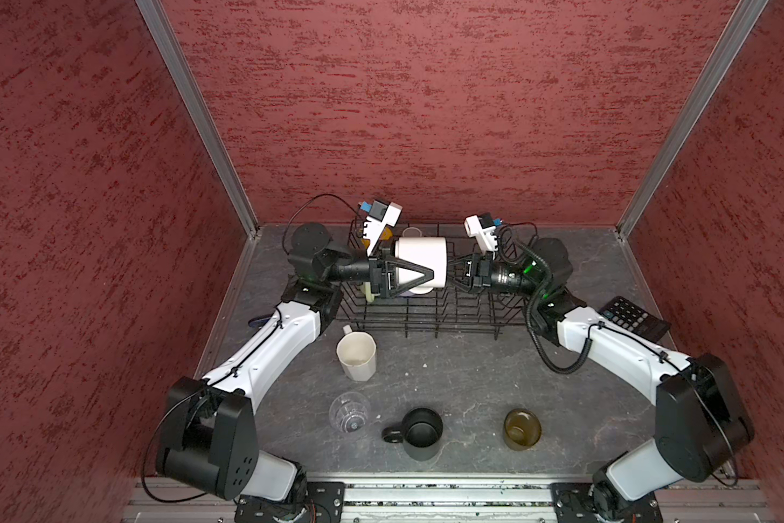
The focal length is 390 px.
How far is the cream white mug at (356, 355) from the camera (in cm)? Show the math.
Edges: (356, 331), (356, 379)
Actual size ≈ 10.4 cm
Size in pixels = 379 - 331 = 48 px
Distance from the camera = focal length × actual size / size in pixels = 390 × 10.4 / 48 = 84.5 cm
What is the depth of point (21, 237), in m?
0.546
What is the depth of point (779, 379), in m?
0.737
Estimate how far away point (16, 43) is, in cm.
54.3
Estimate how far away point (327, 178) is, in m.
1.132
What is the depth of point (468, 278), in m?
0.672
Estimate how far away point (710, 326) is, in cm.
90.9
